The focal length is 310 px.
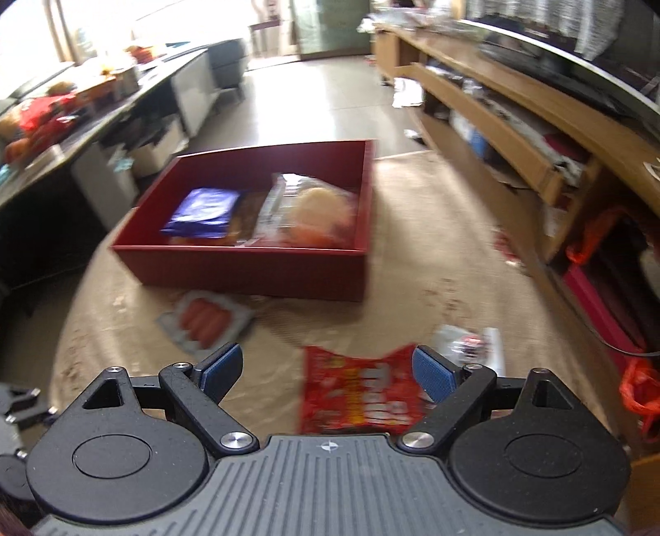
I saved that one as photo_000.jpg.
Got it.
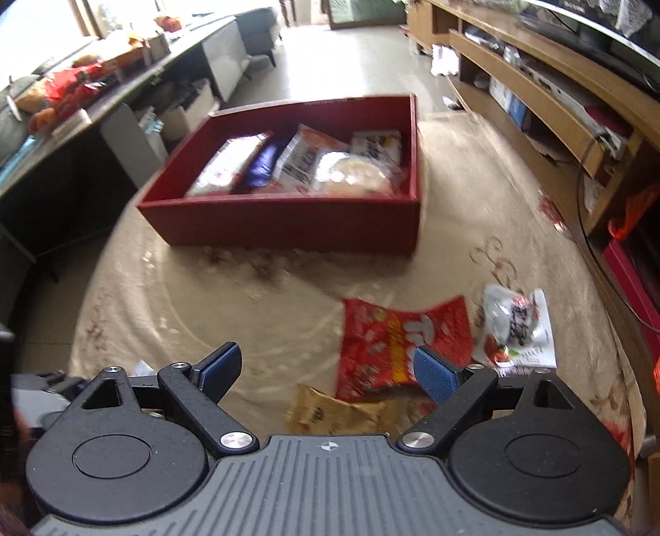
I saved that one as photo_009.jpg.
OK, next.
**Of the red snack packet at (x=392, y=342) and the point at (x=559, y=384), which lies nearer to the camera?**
That would be the point at (x=559, y=384).

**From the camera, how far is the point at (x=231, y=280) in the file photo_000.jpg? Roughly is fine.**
Around 28 cm.

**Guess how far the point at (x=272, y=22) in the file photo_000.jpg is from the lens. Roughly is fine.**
241 cm, roughly.

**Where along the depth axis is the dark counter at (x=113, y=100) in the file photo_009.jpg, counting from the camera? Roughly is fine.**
Around 43 cm.

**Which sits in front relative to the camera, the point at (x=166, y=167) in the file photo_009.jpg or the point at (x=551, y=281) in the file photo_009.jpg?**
The closer one is the point at (x=551, y=281) in the file photo_009.jpg.

